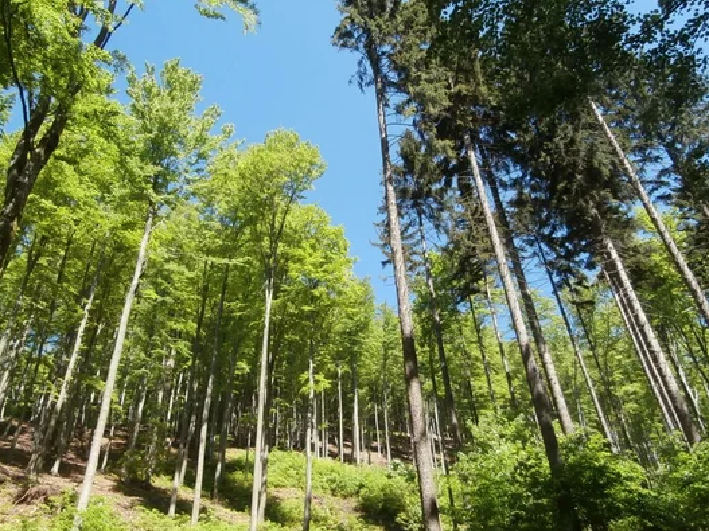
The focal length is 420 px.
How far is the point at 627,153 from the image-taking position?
15333 millimetres

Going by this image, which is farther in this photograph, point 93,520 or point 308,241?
point 308,241

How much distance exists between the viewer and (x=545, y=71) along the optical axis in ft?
21.8

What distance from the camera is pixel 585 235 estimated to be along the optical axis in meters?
16.2

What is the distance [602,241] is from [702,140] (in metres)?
4.92

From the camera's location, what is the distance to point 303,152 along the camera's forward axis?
586 inches

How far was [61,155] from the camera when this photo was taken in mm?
11739

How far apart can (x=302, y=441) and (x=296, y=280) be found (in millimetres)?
26402

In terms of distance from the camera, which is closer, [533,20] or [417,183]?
[533,20]

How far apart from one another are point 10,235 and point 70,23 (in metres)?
3.54

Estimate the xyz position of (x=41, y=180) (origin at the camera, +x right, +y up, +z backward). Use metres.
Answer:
(-9.88, 2.67, -13.14)

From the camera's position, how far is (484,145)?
46.4 feet

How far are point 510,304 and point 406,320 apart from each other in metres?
3.60

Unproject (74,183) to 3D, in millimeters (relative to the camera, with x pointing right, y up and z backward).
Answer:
(-8261, 2424, -12307)

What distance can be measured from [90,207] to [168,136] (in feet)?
12.5

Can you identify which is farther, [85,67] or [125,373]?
[125,373]

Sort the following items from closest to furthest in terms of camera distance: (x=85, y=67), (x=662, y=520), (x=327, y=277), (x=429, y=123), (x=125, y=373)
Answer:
(x=85, y=67) → (x=662, y=520) → (x=429, y=123) → (x=327, y=277) → (x=125, y=373)

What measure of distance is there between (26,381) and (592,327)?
33.2m

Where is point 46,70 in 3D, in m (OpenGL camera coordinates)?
(-4.85, 3.07, -6.55)

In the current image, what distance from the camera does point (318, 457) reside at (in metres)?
28.1

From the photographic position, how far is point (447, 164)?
48.1 feet

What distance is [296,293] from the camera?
1665cm

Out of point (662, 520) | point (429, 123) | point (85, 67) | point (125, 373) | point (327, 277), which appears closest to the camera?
point (85, 67)
